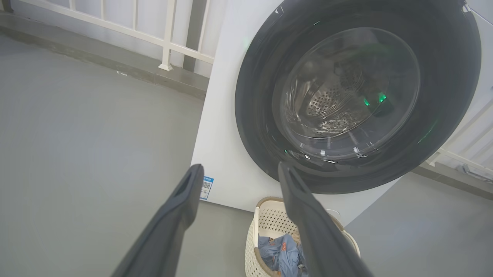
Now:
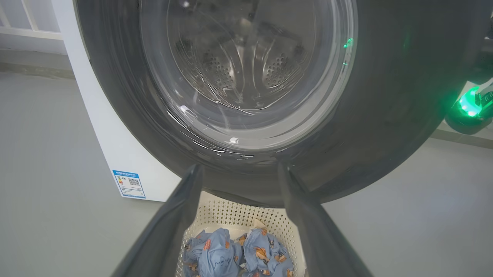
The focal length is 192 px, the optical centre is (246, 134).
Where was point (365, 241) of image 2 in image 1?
[375, 253]
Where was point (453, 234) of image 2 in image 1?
[433, 253]
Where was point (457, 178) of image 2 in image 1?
[433, 209]
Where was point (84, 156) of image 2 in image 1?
[135, 151]
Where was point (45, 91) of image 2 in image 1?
[76, 74]
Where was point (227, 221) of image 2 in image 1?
[274, 227]
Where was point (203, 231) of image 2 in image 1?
[258, 234]
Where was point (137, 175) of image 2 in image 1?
[212, 180]
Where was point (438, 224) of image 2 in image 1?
[422, 245]
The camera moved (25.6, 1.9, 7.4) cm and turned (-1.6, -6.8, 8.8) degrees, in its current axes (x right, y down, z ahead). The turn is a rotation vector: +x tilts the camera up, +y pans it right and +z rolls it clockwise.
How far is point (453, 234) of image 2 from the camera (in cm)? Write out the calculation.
In image 1: (433, 253)
Lens distortion: too large to triangulate
Depth by eye ≈ 61.0 cm
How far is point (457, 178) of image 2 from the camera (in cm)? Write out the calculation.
In image 1: (433, 209)
Lens distortion: too large to triangulate
Depth by eye ≈ 86.5 cm
